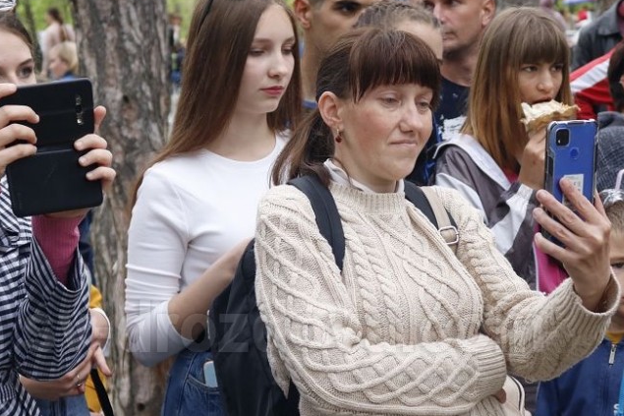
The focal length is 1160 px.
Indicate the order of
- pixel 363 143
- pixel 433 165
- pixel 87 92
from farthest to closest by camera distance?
pixel 433 165
pixel 363 143
pixel 87 92

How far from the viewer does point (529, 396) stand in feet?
14.4

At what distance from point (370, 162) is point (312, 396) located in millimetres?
679

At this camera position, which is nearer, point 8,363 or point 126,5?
point 8,363

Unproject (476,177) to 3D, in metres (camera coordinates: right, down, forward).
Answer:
(0.62, -0.11, 4.38)

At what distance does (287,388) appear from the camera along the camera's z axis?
3164 mm

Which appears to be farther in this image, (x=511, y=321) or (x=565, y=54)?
(x=565, y=54)

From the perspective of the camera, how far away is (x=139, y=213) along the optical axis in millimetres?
3769

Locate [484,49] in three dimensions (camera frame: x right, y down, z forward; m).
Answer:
(0.70, -0.64, 4.72)

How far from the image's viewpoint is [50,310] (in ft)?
9.62

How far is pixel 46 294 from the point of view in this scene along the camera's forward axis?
2896mm

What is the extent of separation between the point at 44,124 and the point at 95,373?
1.48m

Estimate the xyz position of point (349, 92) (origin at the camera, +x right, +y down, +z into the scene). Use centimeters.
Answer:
(10, -32, 324)

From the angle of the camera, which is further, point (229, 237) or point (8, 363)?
point (229, 237)

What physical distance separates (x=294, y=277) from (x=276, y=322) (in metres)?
0.12

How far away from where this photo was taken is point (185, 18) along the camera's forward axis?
200 feet

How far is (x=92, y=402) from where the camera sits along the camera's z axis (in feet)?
14.7

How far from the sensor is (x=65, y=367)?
3.14 meters

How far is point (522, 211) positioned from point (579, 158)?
1231 millimetres

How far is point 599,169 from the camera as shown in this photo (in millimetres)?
5397

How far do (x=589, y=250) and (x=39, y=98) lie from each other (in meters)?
1.32

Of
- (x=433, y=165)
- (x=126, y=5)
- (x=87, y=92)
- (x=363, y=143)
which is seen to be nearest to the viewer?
(x=87, y=92)

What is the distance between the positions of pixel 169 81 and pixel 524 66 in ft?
8.25
